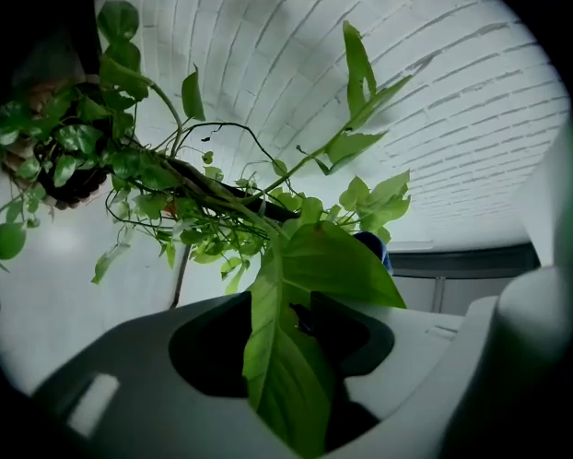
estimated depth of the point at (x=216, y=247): 0.349 meters
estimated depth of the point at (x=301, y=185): 0.790 meters
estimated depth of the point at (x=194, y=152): 0.630 meters
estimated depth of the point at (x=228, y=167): 0.741 meters
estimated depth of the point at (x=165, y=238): 0.323 meters
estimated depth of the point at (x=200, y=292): 3.069 meters
